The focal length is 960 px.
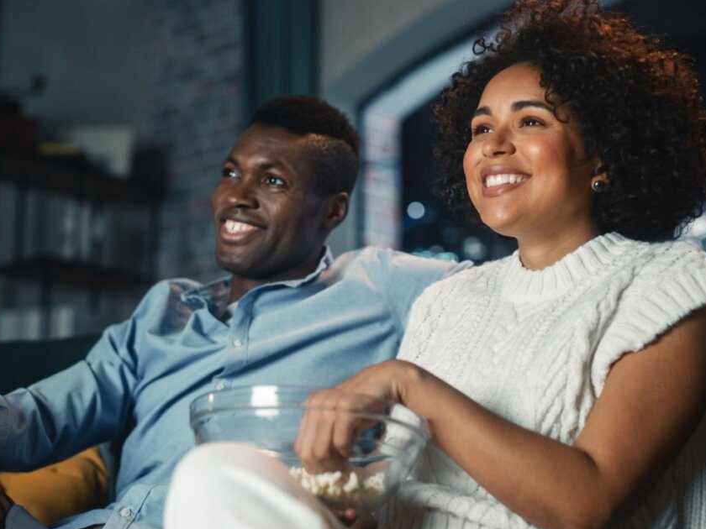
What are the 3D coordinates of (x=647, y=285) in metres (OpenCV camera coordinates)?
(0.38, 0.03, 1.24)

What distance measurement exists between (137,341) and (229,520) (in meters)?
1.17

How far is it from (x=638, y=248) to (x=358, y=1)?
10.3ft

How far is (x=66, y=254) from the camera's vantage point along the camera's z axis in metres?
4.80

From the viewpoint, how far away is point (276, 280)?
6.78 ft

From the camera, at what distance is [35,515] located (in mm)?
1823

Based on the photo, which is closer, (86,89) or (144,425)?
(144,425)

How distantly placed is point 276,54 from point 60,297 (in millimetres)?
1614

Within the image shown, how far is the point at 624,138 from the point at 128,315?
382cm

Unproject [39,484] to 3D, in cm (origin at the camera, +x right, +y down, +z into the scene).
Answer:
(-62, 43, 189)

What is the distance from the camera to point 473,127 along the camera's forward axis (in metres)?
1.48

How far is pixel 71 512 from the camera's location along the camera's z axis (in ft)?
6.16

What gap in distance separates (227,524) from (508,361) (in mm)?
555

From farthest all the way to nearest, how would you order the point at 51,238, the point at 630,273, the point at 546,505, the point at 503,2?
the point at 51,238
the point at 503,2
the point at 630,273
the point at 546,505

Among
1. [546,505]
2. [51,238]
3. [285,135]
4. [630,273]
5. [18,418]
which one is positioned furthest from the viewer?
[51,238]

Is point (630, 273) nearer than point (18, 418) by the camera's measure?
Yes

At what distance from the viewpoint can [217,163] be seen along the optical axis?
185 inches

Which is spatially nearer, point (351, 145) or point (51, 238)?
point (351, 145)

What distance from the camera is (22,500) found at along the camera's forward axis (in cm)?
186

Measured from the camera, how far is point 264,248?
2043mm

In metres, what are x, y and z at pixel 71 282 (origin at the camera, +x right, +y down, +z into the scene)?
(-1.38, 0.09, 4.74)

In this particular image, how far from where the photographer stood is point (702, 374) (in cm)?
116

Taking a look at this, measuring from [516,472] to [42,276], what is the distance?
3.87 metres
